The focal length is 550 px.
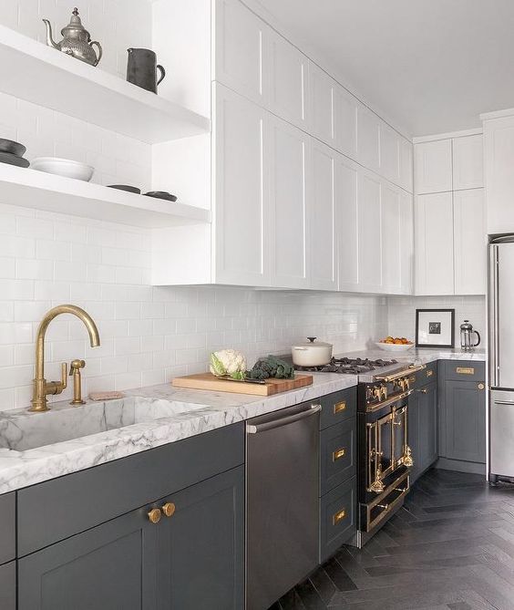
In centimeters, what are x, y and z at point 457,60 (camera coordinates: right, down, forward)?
(123, -150, 340)

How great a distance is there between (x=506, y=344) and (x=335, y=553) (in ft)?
6.70

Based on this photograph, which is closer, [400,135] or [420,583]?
[420,583]

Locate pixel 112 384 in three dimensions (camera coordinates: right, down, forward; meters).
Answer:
(-0.64, 0.35, 2.46)

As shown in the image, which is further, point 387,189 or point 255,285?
point 387,189

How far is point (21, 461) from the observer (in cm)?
133

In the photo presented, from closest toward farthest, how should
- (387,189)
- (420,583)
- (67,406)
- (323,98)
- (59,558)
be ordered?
(59,558) < (67,406) < (420,583) < (323,98) < (387,189)

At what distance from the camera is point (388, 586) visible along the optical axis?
8.55ft

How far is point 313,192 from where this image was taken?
10.7 ft

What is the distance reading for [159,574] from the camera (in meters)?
1.69

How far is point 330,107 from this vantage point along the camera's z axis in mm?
3457

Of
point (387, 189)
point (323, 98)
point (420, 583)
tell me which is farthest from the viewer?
point (387, 189)

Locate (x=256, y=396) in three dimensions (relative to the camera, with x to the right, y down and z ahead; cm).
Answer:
(0, 39, 235)

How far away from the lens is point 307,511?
2543mm

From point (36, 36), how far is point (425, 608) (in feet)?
9.35

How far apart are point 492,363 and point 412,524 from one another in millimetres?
1430

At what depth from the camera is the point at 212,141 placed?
246cm

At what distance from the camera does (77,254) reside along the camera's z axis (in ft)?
7.56

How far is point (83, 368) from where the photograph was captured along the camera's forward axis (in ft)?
7.64

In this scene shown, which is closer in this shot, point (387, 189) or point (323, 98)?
point (323, 98)

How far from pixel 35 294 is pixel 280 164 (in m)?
1.44

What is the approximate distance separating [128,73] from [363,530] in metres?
2.55

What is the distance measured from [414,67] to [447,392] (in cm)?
245
